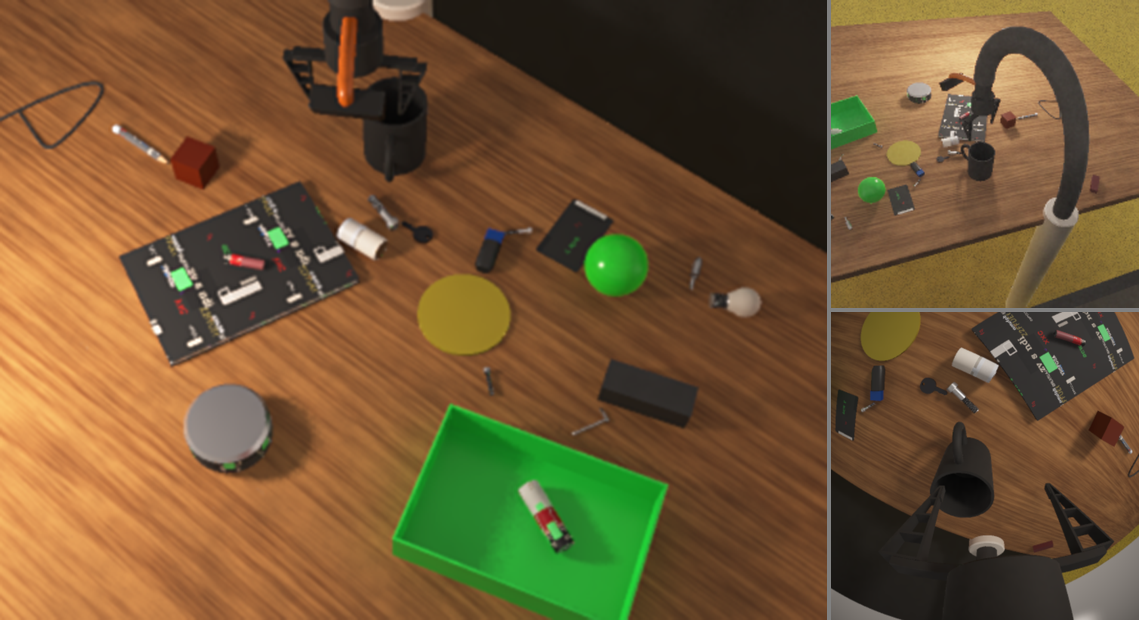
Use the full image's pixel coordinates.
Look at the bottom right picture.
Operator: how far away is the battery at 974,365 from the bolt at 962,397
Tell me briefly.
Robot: Approximately 4.5 centimetres.
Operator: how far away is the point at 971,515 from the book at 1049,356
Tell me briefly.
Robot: Approximately 22.6 centimetres.
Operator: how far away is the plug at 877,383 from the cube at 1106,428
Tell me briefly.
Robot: Approximately 33.0 centimetres.
